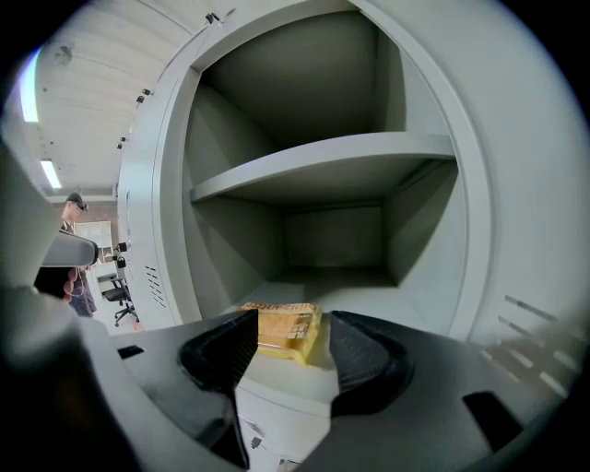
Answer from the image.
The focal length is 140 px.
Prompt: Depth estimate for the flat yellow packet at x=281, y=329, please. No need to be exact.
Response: About 14 centimeters from the camera.

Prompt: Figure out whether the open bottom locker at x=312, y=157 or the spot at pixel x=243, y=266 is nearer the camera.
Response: The open bottom locker at x=312, y=157 is nearer the lens.

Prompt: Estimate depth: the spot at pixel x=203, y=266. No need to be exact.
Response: About 19 centimeters from the camera.

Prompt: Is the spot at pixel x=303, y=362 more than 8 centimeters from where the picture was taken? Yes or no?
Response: Yes

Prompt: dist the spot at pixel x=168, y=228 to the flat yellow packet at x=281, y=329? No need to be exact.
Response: Approximately 17 centimeters.

